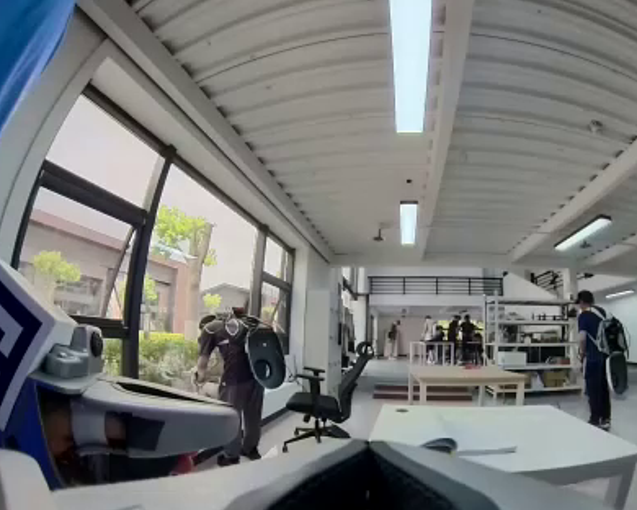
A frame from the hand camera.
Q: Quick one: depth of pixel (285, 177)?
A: 298.7 cm
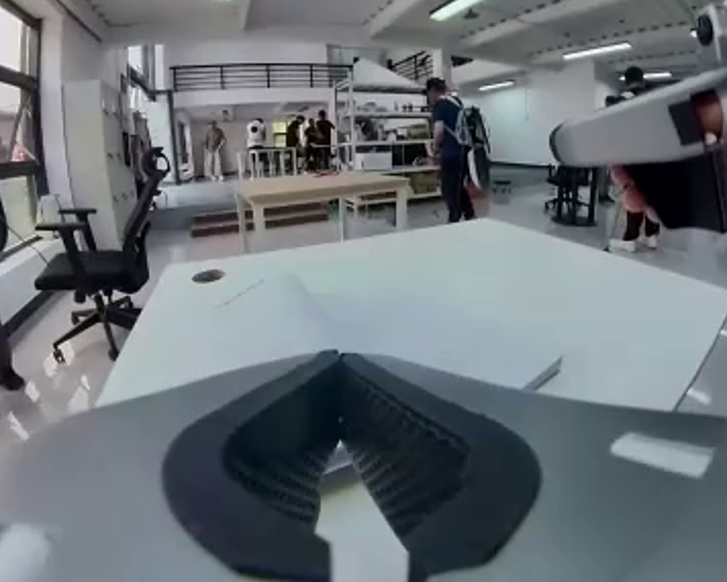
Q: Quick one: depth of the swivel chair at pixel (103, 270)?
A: 124.8 cm
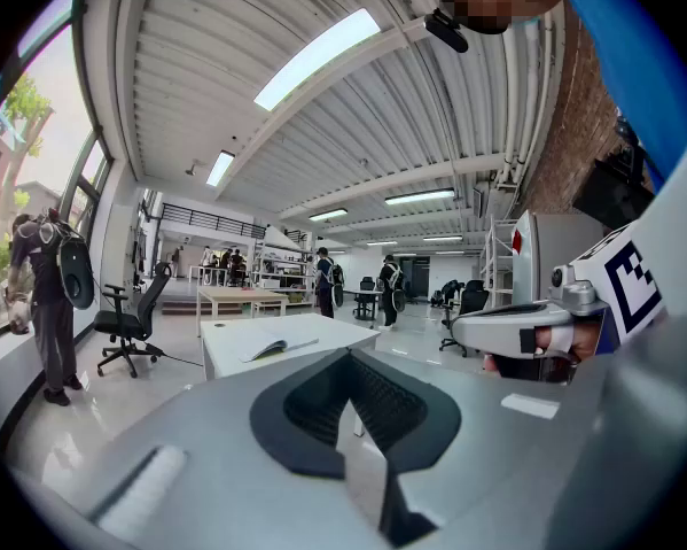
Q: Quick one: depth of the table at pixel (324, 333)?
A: 88.6 cm
